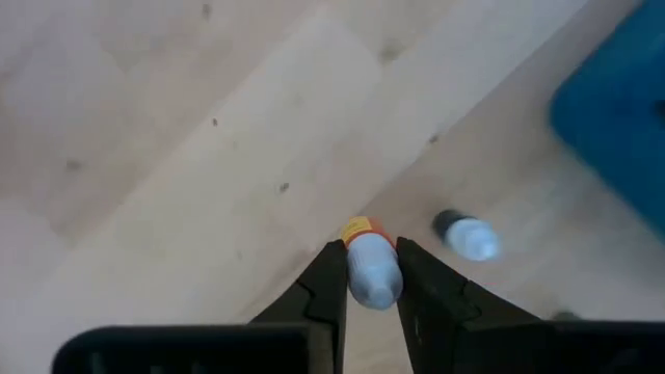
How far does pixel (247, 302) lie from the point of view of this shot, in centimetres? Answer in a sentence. From the lens, pixel (247, 302) is about 18.3 cm away.
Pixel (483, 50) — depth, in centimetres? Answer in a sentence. The photo places pixel (483, 50) at a depth of 17.0 cm.
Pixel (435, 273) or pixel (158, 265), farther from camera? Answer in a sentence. Of pixel (435, 273) and pixel (158, 265), the more remote from the camera is pixel (158, 265).
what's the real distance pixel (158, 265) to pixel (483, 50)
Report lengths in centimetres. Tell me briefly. Straight-line distance, pixel (158, 265) to pixel (483, 50): 20.4 cm.
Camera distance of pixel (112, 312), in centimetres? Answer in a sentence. Seen from the camera, pixel (112, 312) lies at a depth of 18.1 cm.
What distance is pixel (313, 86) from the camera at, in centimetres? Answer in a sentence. The camera sees pixel (313, 86) at a depth of 17.1 cm.
